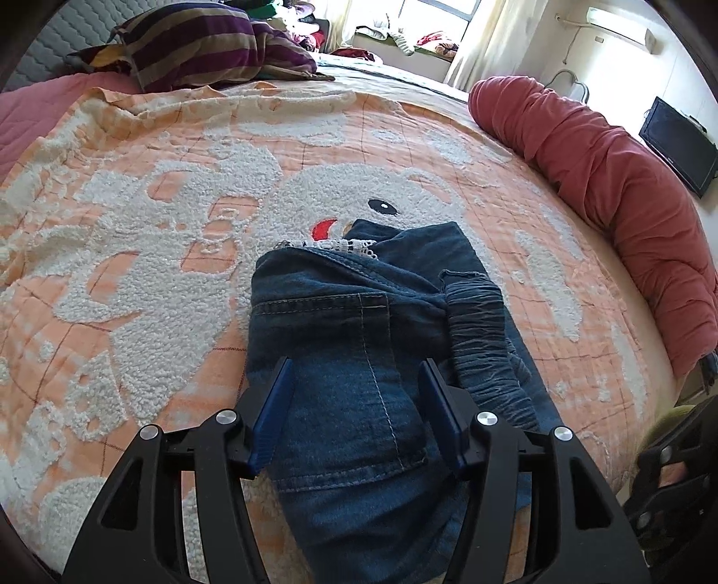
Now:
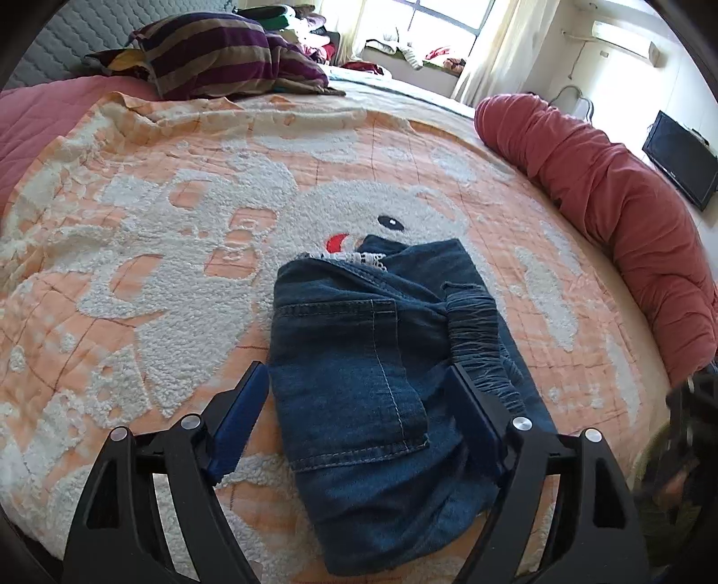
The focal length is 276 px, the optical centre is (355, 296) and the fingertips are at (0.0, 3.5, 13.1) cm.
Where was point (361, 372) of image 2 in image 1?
[348, 379]
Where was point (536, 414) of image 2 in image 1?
[544, 414]
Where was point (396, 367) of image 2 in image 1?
[389, 371]
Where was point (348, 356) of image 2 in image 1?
[334, 360]
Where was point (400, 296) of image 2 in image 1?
[393, 287]
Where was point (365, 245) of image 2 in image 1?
[354, 231]
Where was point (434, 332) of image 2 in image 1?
[432, 329]
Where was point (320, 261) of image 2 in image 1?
[301, 251]
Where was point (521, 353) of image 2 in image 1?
[527, 346]
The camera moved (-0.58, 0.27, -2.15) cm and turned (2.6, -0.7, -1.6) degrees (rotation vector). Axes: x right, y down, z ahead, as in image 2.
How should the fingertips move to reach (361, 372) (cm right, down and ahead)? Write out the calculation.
Same point in image 1: (348, 379)
Lens distortion: small
Corrected for the turn = (348, 379) rotated by (-2.6, 0.7, 1.6) degrees = (349, 393)
Shift in y = 393 - 372 = 21 px
Pixels from centre = 393 - 296 = 97 px
Depth = (focal length * move down - pixels from centre * move ahead) / shift = (276 * 0.27 - 97 * (-2.15)) / 21 = (74.52 - (-208.55)) / 21 = 283.07 / 21 = 13.5 cm
Right of the camera = (x - centre x) * depth / focal length = (361 - 355) * 13.5 / 276 = 0.3 cm
Down from the camera = (y - centre y) * depth / focal length = (372 - 296) * 13.5 / 276 = 3.7 cm
Offset = (right, down, depth) - fingertips = (0.3, 3.7, 13.5) - (0.0, 3.5, 13.1) = (0.3, 0.2, 0.4) cm
Between the fingers? yes
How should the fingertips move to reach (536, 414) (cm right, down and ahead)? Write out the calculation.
Same point in image 1: (544, 414)
Lens distortion: significant, but it mostly cancels in the depth
Corrected for the turn = (544, 414) rotated by (-2.6, 0.7, 1.6) degrees = (549, 436)
Shift in y = 436 - 414 = 22 px
Pixels from centre = 436 - 296 = 140 px
Depth = (focal length * move down - pixels from centre * move ahead) / shift = (276 * 0.27 - 140 * (-2.15)) / 22 = (74.52 - (-301)) / 22 = 375.52 / 22 = 17.1 cm
Right of the camera ~ 14.5 cm
Down from the camera ~ 9.5 cm
Offset = (right, down, depth) - fingertips = (14.5, 9.5, 17.1) - (0.0, 3.5, 13.1) = (14.5, 6.0, 4.0) cm
Between the fingers? no
